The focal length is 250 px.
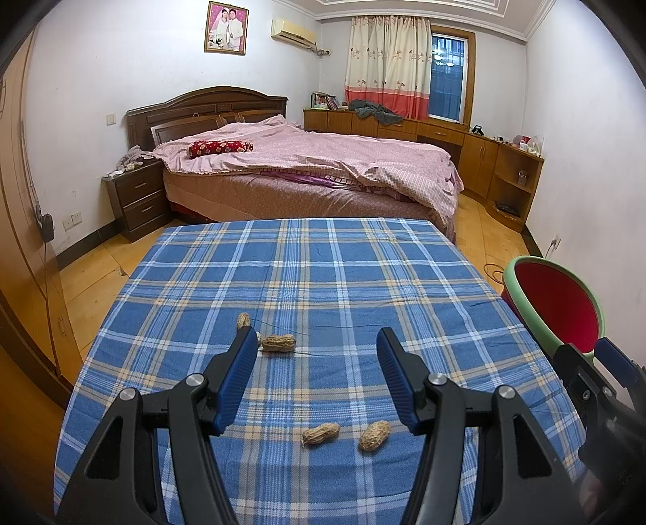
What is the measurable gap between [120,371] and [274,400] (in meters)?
0.17

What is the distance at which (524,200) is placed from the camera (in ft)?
6.11

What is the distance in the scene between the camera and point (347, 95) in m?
3.01

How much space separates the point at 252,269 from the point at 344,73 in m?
3.93

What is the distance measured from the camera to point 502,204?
2109 mm

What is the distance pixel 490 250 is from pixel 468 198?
1336mm

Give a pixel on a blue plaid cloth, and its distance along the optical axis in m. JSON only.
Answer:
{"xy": [323, 275], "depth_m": 0.333}

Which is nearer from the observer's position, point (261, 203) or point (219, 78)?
point (261, 203)

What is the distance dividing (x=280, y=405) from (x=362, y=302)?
15.4 centimetres

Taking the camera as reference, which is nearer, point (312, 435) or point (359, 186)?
point (312, 435)

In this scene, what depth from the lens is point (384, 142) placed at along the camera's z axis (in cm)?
192.3

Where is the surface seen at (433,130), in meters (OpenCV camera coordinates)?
(1.407, -1.697, 2.514)

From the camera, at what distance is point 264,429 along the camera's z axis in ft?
0.54

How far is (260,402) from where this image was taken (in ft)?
0.60

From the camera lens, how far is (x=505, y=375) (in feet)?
0.63

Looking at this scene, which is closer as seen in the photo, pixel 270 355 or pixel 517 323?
pixel 270 355

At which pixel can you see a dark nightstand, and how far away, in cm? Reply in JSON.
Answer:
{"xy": [139, 198], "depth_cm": 138.1}

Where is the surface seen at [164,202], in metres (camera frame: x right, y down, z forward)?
(-1.178, -0.488, 1.572)

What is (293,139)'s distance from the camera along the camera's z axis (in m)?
1.87
